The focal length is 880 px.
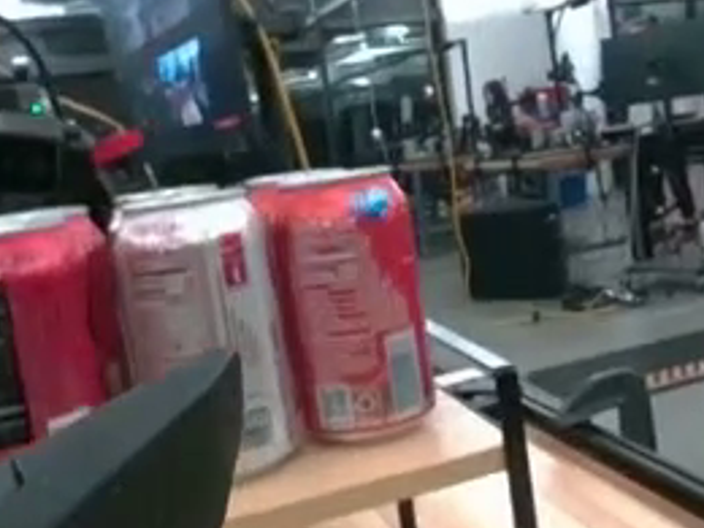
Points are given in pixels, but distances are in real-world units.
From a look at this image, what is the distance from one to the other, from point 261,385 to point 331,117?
5027 millimetres

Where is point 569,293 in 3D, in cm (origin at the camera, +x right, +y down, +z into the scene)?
(121.6, 16.5, 478.3)

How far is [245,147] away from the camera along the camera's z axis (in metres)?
1.17

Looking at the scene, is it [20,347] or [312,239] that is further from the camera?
[312,239]

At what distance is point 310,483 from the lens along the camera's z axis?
0.37 m

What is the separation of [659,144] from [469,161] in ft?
3.73

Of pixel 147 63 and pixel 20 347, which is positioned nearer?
pixel 20 347

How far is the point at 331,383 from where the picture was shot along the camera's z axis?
39.7 centimetres

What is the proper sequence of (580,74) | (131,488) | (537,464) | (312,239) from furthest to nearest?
(580,74) → (537,464) → (312,239) → (131,488)

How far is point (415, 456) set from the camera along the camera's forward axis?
38.3 cm

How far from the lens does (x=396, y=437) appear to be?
407 millimetres

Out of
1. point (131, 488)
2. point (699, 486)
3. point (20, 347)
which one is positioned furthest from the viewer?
point (699, 486)

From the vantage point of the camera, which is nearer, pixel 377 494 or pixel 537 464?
pixel 377 494

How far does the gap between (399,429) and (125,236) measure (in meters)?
0.15

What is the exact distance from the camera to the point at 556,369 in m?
3.69

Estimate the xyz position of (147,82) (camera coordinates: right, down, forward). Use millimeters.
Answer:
(-329, -297, 1453)

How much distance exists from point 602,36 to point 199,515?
541.8 cm

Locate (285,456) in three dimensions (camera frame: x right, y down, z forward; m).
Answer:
(-0.028, 0.084, 0.391)

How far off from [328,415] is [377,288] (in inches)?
2.44

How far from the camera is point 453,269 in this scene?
5.63 m

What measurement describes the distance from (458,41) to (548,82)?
0.60m

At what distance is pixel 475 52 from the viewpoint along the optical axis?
526.2cm

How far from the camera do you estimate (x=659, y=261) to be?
4972 mm
